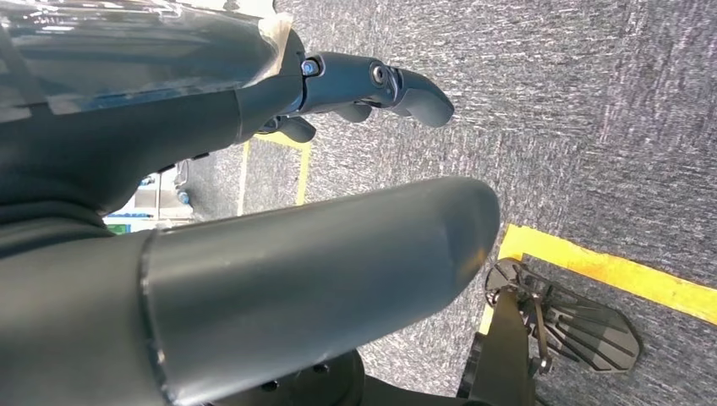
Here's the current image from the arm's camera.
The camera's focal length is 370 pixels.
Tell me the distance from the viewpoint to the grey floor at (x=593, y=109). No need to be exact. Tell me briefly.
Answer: About 36cm.
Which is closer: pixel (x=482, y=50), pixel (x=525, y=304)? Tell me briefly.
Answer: The closer one is pixel (x=525, y=304).
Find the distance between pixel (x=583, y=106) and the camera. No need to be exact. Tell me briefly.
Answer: 37cm, roughly.
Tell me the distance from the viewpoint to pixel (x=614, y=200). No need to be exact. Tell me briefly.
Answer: Roughly 35cm from the viewpoint.
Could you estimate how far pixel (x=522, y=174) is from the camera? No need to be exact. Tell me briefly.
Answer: I'd say 41cm.
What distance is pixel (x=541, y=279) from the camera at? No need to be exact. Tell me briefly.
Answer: Maybe 38cm.
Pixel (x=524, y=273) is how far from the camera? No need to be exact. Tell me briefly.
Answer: 40cm.
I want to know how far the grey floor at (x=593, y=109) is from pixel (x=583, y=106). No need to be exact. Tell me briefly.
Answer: Roughly 1cm.
